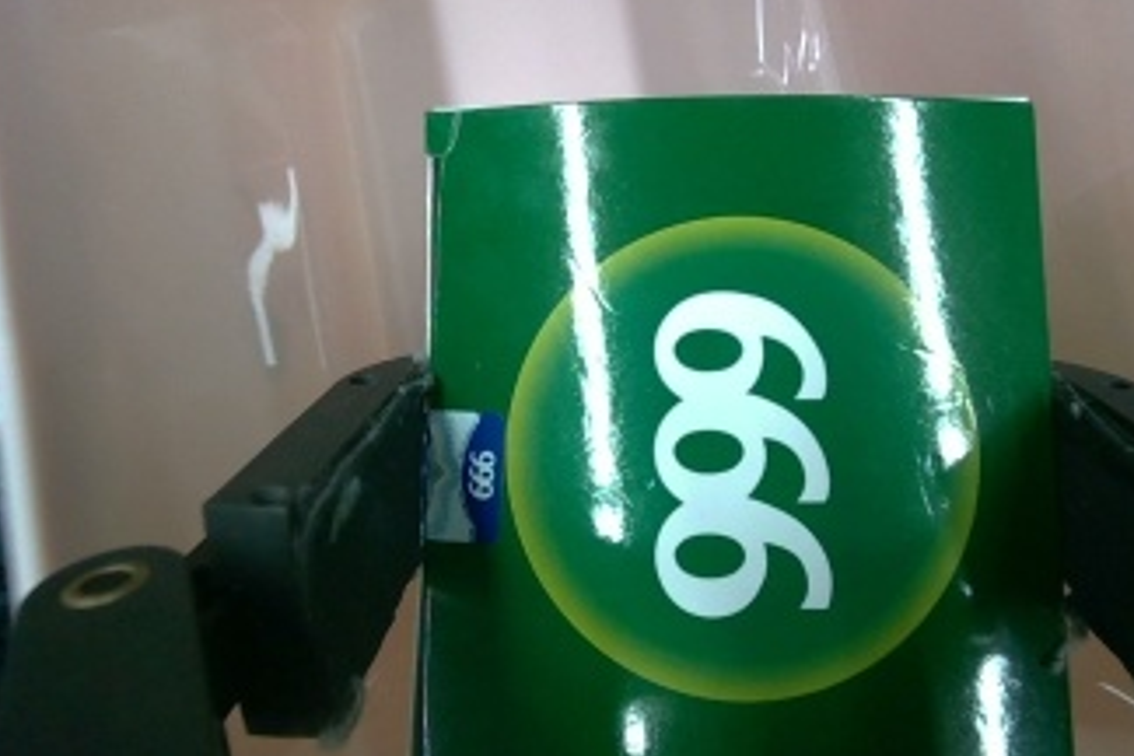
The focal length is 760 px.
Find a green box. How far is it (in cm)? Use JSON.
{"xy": [736, 271], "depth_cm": 8.6}
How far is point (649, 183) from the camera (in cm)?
8.7
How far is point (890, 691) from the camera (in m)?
0.082
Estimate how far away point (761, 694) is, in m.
0.083
